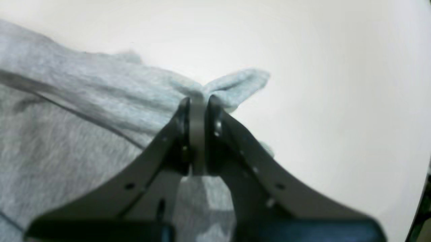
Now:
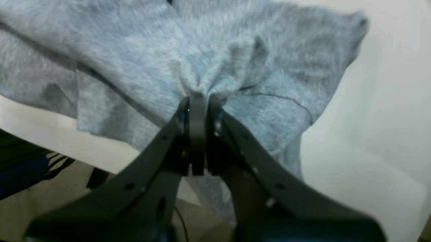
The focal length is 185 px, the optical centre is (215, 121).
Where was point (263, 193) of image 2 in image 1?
on the gripper
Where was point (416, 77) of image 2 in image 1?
out of view
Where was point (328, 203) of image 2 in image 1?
on the gripper
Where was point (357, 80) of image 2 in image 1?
out of view
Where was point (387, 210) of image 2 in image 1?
out of view
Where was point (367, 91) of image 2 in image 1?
out of view
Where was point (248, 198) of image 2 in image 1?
on the gripper
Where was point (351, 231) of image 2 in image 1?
on the gripper
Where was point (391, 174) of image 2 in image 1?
out of view
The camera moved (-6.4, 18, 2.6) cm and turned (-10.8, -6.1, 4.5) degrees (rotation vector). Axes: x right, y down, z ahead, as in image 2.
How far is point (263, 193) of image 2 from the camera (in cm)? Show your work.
Match in image 1: it moves with the camera, so can't triangulate
Estimated depth: about 5.6 cm
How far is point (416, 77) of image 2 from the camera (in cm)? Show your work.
Match in image 1: out of view, so can't triangulate
Estimated depth: about 20.7 cm
